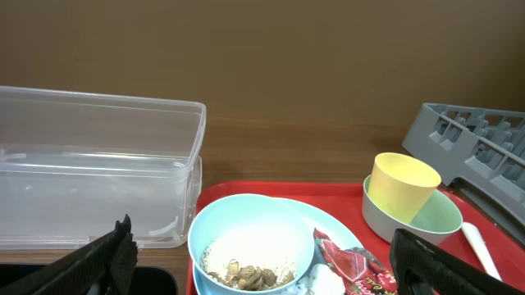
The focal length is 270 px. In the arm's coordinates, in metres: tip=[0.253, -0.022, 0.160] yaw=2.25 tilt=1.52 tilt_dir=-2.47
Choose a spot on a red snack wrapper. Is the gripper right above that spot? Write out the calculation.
Red snack wrapper: pixel (354, 263)
Spot straight below the gripper: below the image
Offset right in the image: about 0.118 m
Offset up in the image: about 0.119 m
Image right, in the arm's axes = (cos(yaw), sin(yaw)) = (cos(2.25), sin(2.25)) = (-0.628, 0.778)
Image up, in the arm's axes = (-sin(yaw), cos(yaw)) = (-0.778, -0.628)
Move = offset right * image right + offset up * image up = 0.118 * (-0.628, 0.778) + 0.119 * (-0.778, -0.628) = (-0.167, 0.017) m
Goal = tip + move = (0.253, -0.022) + (-0.167, 0.017) = (0.086, -0.005) m
Distance to move = sqrt((-0.167)^2 + 0.017^2) = 0.168 m
Lined up (within 0.02 m)? 0.168 >= 0.02, so no
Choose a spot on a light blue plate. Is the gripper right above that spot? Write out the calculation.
Light blue plate: pixel (320, 220)
Spot straight below the gripper: below the image
Offset right in the image: about 0.094 m
Offset up in the image: about 0.185 m
Image right, in the arm's axes = (cos(yaw), sin(yaw)) = (cos(2.25), sin(2.25)) = (-0.628, 0.778)
Image up, in the arm's axes = (-sin(yaw), cos(yaw)) = (-0.778, -0.628)
Move = offset right * image right + offset up * image up = 0.094 * (-0.628, 0.778) + 0.185 * (-0.778, -0.628) = (-0.203, -0.043) m
Goal = tip + move = (0.253, -0.022) + (-0.203, -0.043) = (0.050, -0.065) m
Distance to move = sqrt((-0.203)^2 + (-0.043)^2) = 0.208 m
Lined up (within 0.02 m)? 0.208 >= 0.02, so no
